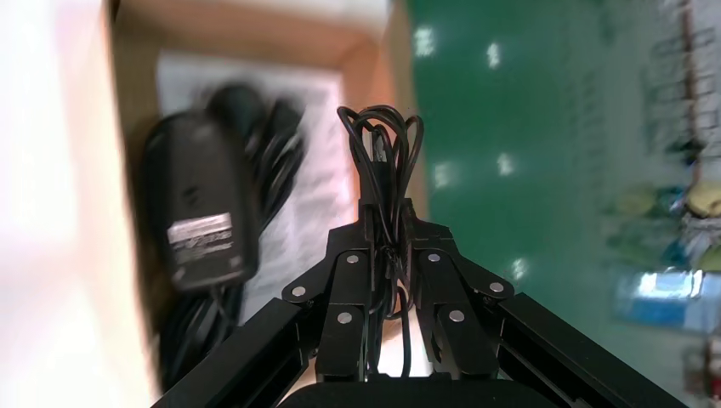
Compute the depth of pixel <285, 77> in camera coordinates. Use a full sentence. Seen from the camera, pixel <285, 77> lies at a depth of 11.3 in.
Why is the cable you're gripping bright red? The cable in my gripper isn't red; it's black.
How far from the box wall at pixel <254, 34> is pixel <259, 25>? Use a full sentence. In the real scene, pixel <259, 25> and the box wall at pixel <254, 34> are separated by 0.4 in, point to point.
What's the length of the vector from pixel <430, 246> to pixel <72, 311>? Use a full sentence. The segment joining pixel <430, 246> and pixel <72, 311> has a length of 8.0 in.
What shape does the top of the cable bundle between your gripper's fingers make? Several narrow loops
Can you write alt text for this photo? A robot gripper holds a bundled black cable above an open cardboard box with black electronics inside.
